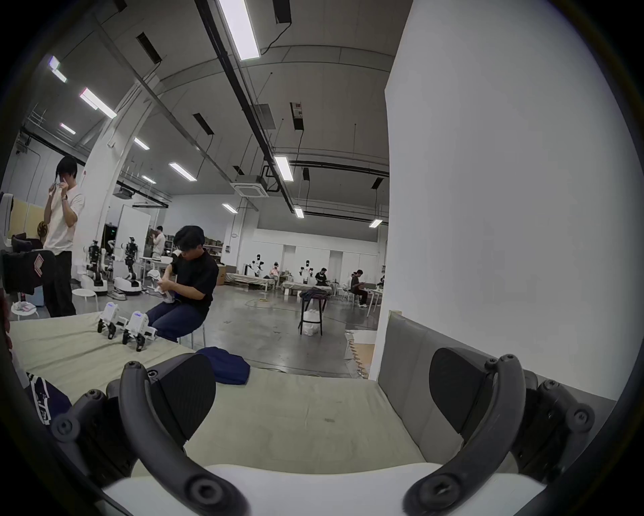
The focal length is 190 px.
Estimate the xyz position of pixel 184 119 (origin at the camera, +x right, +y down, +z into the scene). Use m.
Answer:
(-4.578, -4.629, 4.135)

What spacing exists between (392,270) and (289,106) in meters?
5.395

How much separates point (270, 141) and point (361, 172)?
11.732ft

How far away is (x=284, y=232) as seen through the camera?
9066 millimetres

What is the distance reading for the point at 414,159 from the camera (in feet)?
3.199

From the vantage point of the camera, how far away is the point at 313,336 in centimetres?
292.3

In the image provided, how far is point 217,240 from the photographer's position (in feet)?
30.408

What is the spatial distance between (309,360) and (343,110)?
5686 millimetres

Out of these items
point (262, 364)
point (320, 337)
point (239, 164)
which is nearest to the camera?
point (262, 364)

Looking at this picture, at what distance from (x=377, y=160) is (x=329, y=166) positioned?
8.853 feet

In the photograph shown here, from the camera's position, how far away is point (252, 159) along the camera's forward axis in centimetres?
692.5

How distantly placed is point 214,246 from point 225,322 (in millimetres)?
7829

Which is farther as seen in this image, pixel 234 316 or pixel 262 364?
pixel 234 316

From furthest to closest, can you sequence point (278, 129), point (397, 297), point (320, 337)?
point (278, 129), point (320, 337), point (397, 297)

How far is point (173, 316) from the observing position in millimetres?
1038

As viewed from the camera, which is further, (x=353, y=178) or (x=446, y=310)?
(x=353, y=178)

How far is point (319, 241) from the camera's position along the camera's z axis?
29.757 ft

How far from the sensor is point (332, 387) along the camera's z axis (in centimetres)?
76.7

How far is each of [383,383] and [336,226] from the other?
28.860ft

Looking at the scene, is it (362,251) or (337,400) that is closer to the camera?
(337,400)

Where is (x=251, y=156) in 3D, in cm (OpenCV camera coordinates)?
(-287.5, -414.5, 668.5)

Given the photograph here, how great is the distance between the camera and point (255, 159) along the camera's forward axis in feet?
22.599

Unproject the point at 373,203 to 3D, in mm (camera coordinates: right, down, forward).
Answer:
(2816, -3003, 9894)
